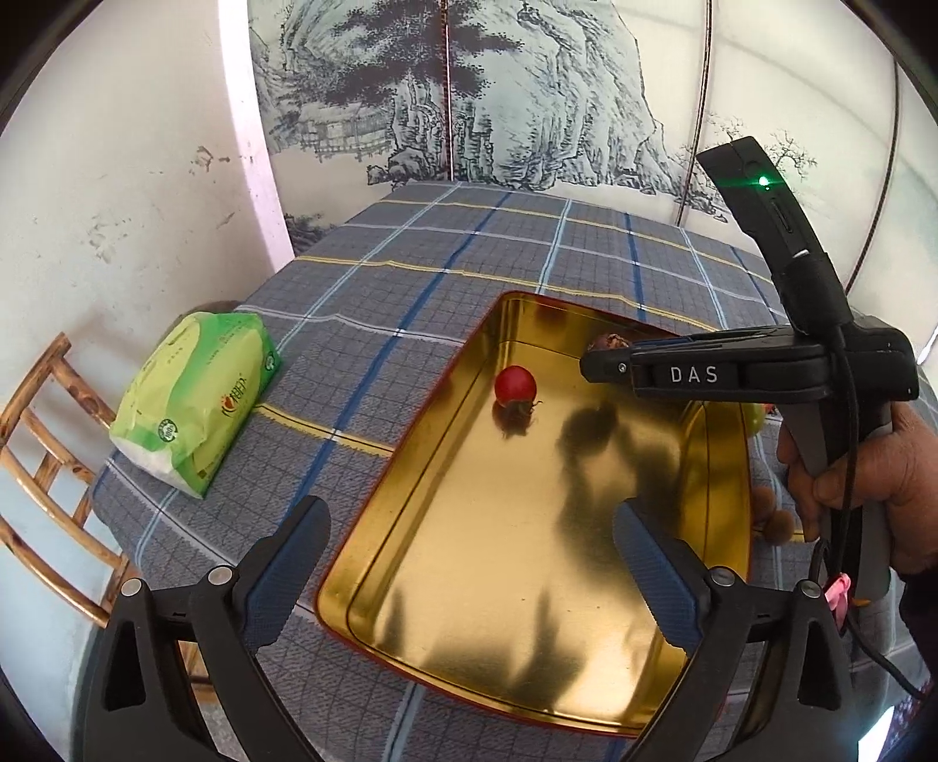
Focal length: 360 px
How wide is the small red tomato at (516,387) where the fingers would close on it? 2.7 cm.
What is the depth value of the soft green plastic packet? 17.9 cm.
